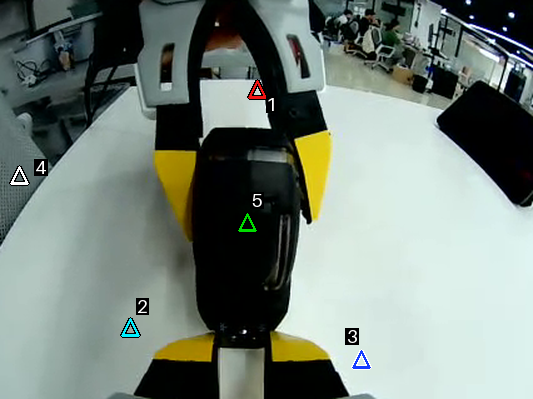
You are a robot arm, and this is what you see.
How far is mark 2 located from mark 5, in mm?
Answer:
94 mm
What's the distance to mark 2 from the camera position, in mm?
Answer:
120 mm
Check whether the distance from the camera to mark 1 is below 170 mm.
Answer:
No
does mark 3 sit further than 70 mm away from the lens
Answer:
Yes
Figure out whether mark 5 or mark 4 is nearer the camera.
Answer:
Mark 5
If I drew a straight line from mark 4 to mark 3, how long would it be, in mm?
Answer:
337 mm
